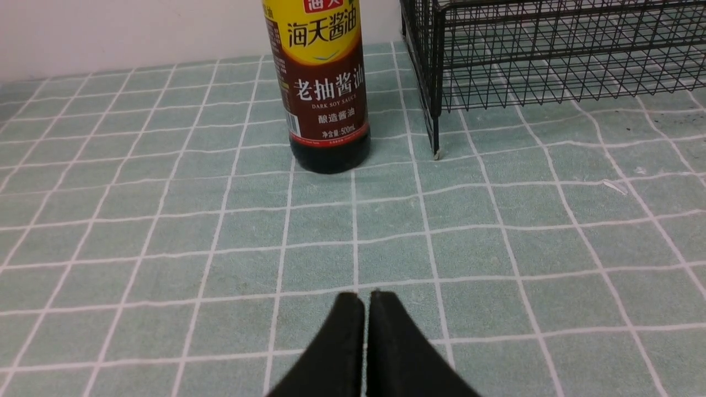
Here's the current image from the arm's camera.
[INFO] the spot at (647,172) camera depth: 35 cm
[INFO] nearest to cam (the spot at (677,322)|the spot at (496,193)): the spot at (677,322)
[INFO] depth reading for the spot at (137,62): 54 cm
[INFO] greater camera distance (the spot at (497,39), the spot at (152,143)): the spot at (497,39)
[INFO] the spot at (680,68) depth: 44 cm
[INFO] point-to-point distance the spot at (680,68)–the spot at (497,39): 17 cm
